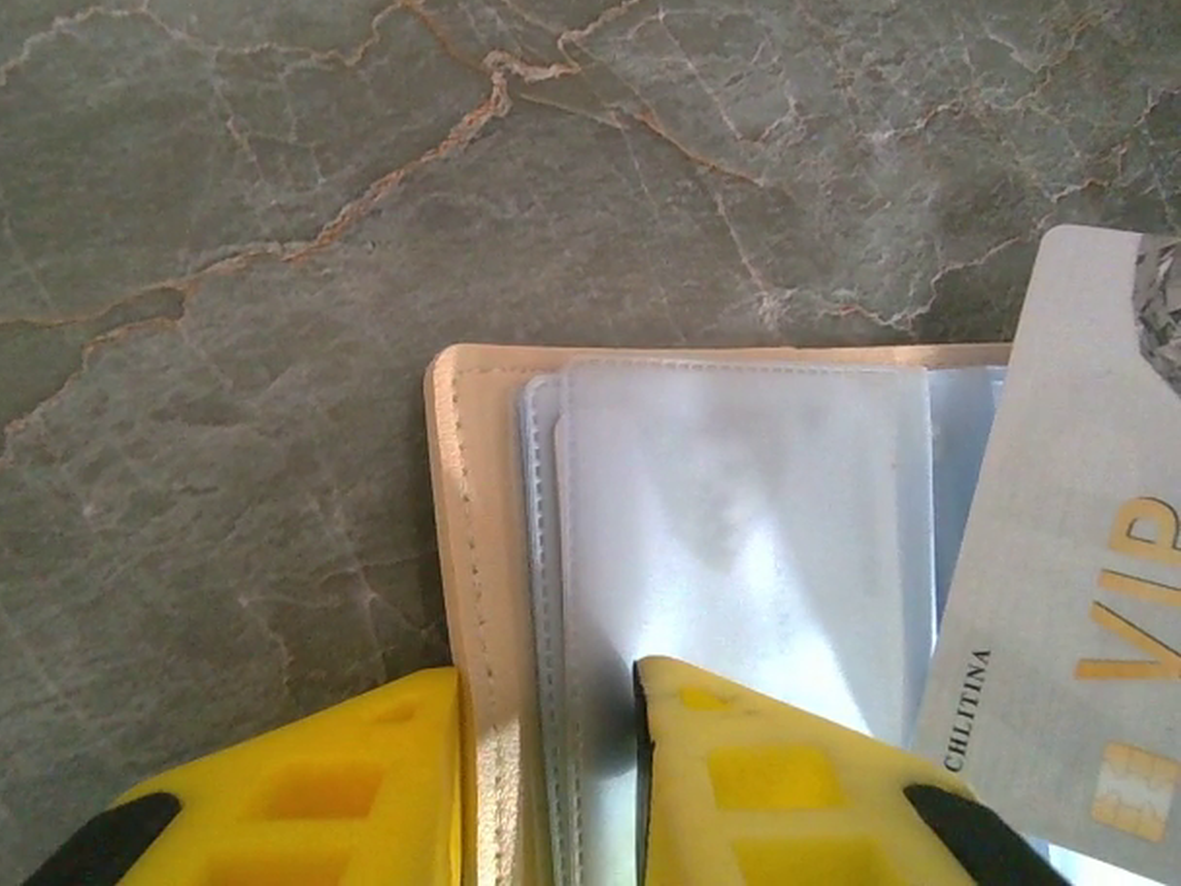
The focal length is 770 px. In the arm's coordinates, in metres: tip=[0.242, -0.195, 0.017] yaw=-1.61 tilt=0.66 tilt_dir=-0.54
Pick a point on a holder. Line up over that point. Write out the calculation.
Holder: pixel (467, 537)
Where the gripper would land: (559, 704)
Offset right in the image ≈ -0.012 m
Offset up in the image ≈ 0.021 m
Image right, in the arm's axes = (cos(yaw), sin(yaw)) = (cos(-1.61), sin(-1.61)) = (-0.039, -0.999)
Image up, in the arm's axes = (-sin(yaw), cos(yaw)) = (0.999, -0.039)
Move = offset right · image right + offset up · image up = -0.012 · (-0.039, -0.999) + 0.021 · (0.999, -0.039) = (0.021, 0.011) m
Goal = tip + move = (0.242, -0.195) + (0.021, 0.011) = (0.263, -0.184) m
Length of the move = √(0.021² + 0.011²) = 0.024 m
Already lined up (within 0.02 m)? 0.024 ≥ 0.02, so no
